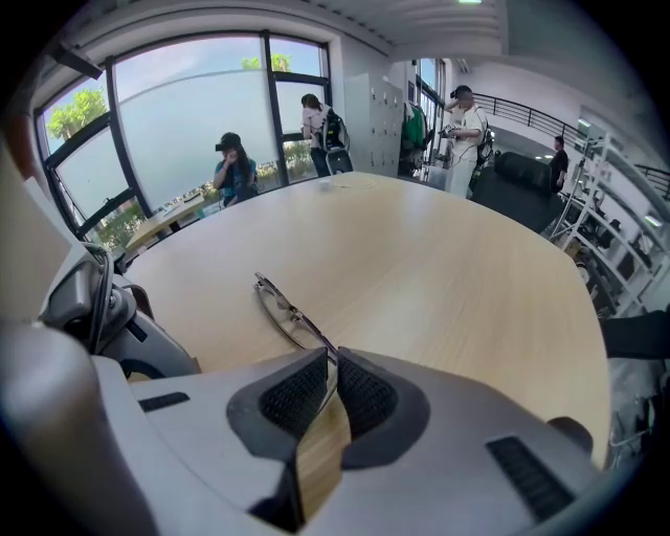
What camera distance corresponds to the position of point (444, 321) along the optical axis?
152 mm

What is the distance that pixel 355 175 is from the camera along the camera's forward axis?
0.643 metres

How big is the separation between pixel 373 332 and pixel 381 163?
2.596 metres

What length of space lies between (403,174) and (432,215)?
3.541 metres

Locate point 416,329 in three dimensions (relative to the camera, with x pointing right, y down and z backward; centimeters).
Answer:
(8.6, 6.2, -15.0)

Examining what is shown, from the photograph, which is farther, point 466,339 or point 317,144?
point 317,144

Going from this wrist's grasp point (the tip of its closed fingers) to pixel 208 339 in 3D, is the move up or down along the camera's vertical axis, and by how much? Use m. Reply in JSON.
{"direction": "down", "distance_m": 0.028}

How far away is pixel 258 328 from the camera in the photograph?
6.33 inches

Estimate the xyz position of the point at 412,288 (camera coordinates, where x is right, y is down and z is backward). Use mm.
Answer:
(101, 23, -189)

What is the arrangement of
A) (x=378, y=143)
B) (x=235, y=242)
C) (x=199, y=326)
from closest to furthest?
1. (x=199, y=326)
2. (x=235, y=242)
3. (x=378, y=143)

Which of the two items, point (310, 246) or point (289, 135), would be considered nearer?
point (310, 246)

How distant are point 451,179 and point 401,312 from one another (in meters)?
2.086

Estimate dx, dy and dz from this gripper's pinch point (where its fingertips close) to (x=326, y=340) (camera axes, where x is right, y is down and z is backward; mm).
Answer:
(-1, 16, -40)

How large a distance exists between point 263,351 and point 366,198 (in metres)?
0.434

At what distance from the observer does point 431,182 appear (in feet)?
8.858

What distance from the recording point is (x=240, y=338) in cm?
15.1

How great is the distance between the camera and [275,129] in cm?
153.1

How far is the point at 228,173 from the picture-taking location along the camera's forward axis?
118.4 centimetres

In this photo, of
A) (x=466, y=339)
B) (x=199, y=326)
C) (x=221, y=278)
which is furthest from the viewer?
(x=221, y=278)

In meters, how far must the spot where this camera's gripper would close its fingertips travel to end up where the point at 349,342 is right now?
0.049

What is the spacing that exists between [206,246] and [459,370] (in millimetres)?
469

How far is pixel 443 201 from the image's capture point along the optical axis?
1.357 ft

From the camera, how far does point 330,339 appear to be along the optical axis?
0.150 meters

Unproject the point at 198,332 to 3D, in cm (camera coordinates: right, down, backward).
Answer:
(-16.8, 7.7, -15.3)

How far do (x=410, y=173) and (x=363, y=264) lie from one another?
12.755 feet

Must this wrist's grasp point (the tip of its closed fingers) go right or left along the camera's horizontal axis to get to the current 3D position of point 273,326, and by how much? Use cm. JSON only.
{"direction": "left", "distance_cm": 5.9}

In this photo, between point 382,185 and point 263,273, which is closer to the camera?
point 263,273
